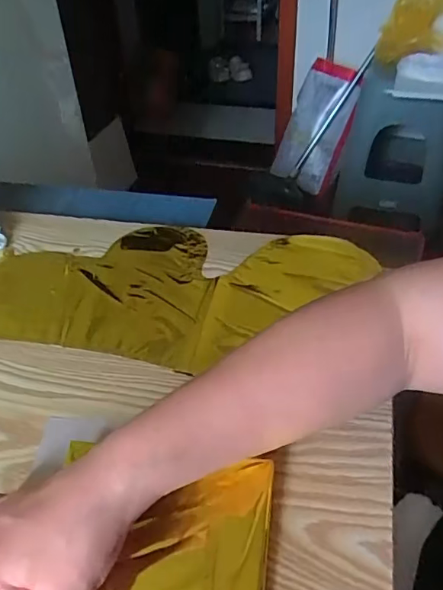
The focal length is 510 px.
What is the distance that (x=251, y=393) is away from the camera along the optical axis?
0.959 ft

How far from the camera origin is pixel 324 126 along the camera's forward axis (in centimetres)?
217.5

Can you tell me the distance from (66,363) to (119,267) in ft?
0.45

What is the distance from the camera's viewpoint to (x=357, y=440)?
1.198 ft

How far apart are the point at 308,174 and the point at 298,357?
1.99m

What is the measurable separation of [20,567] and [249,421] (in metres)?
0.14

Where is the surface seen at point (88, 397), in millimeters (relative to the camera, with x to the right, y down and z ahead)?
(-108, 83, 409)

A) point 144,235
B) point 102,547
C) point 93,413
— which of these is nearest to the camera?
point 102,547

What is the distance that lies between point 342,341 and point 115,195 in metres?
0.50

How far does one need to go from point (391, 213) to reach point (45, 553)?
2.05 meters

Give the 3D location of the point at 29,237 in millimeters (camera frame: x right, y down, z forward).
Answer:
(-225, -67, 588)

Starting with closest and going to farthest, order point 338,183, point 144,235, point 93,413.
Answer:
point 93,413 < point 144,235 < point 338,183

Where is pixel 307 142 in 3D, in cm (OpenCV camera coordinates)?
(36.7, -65.1, 220.5)

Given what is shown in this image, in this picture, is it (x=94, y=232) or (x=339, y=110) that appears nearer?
(x=94, y=232)

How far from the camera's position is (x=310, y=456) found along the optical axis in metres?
0.36

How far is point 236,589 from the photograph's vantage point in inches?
11.62

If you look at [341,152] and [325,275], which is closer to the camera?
[325,275]

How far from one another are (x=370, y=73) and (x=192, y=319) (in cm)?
191.5

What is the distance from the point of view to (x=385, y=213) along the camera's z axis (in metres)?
2.04

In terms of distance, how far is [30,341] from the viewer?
45.6cm

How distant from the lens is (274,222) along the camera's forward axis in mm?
1067

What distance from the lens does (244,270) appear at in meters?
0.51

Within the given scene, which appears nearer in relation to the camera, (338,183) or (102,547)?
(102,547)
